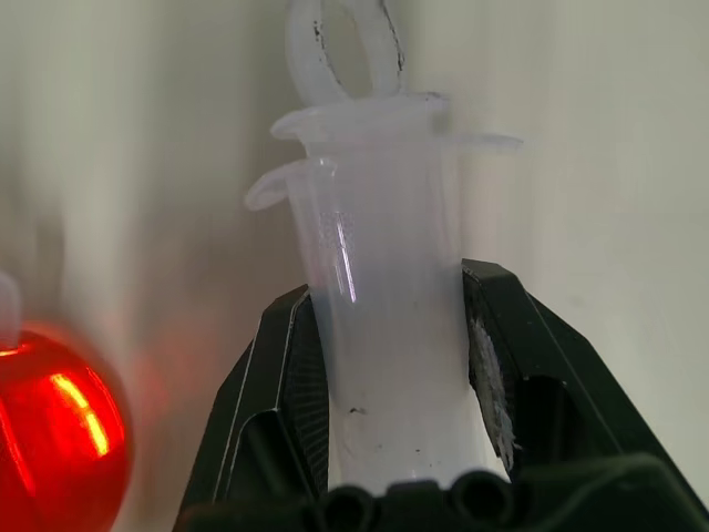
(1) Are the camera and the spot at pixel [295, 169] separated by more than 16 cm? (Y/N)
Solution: N.
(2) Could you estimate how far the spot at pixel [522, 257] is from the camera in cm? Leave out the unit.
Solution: 10.3
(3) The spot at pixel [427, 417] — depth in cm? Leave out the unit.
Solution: 8.8
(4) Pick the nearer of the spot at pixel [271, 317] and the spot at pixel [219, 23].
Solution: spot at pixel [271, 317]
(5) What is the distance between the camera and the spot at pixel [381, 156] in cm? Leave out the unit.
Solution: 7.8
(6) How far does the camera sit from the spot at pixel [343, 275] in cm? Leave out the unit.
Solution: 8.1
